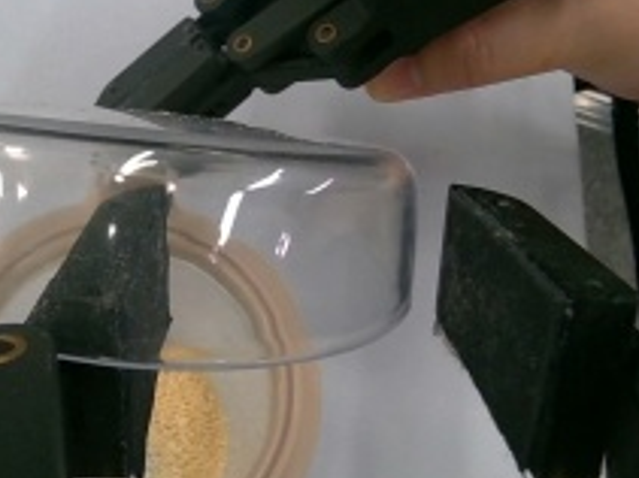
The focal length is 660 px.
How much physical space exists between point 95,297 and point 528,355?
0.054 m

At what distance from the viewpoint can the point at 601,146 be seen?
144.6 cm

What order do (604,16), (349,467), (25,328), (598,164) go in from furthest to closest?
(598,164) > (349,467) > (604,16) > (25,328)

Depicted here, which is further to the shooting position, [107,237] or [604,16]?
[604,16]

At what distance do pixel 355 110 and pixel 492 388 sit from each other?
21.7cm

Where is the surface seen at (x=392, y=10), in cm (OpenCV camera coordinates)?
(1.6, -5.3, 15.4)

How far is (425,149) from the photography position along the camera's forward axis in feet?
0.989

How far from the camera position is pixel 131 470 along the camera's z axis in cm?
8.1

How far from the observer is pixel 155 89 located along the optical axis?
0.167 meters

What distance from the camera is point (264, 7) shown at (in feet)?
0.565

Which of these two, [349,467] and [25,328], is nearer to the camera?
[25,328]

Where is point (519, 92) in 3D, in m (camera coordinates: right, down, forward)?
(0.097, -0.073, 0.337)

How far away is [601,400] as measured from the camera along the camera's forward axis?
0.268 ft

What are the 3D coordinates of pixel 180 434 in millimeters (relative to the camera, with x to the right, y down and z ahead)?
(-45, 63, 209)

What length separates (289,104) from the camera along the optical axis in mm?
287

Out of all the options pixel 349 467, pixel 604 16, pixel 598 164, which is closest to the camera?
pixel 604 16

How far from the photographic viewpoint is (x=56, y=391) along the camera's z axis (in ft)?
0.205

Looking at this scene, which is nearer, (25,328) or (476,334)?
(25,328)

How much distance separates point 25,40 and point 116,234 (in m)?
0.210

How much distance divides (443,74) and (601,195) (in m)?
1.318

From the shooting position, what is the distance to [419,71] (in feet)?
0.597

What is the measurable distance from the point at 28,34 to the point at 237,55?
143mm

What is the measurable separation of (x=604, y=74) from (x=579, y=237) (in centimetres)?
12.8
